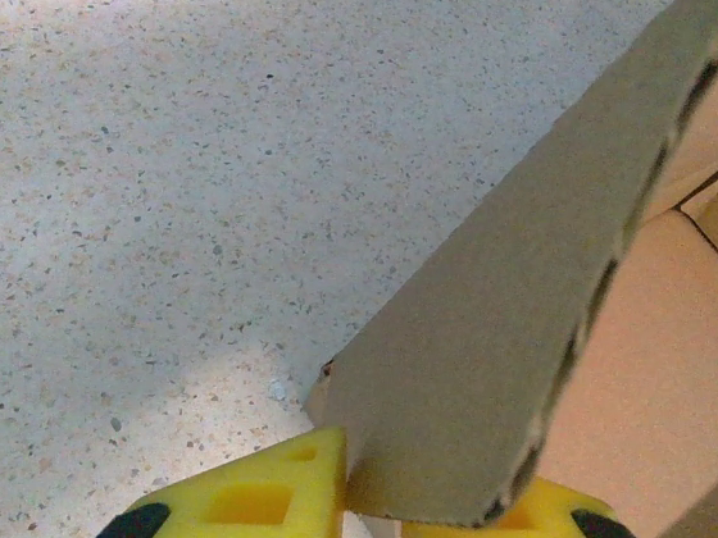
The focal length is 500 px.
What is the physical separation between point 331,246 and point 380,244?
26mm

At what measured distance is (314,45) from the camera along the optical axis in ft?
0.994

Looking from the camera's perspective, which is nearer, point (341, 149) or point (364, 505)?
point (364, 505)

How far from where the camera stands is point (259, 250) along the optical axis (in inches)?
9.43

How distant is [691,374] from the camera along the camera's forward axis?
0.271 metres

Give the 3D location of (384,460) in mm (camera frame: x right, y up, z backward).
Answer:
(4, -29, -74)

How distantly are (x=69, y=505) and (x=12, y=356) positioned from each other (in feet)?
0.204

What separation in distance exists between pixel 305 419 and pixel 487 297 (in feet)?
0.539

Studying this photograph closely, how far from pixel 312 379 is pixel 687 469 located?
195 mm

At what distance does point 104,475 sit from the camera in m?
0.186

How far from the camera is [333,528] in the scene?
0.224ft

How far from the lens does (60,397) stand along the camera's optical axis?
0.634 ft

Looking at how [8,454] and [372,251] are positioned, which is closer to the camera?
[8,454]

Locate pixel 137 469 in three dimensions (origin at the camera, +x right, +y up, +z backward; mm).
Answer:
(-85, -77, -190)

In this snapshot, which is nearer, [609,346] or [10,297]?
[10,297]

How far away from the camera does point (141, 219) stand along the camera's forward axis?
0.231 m

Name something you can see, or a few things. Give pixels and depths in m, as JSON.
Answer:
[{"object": "cardboard panel", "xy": [490, 300], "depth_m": 0.064}]

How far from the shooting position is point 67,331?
0.668ft
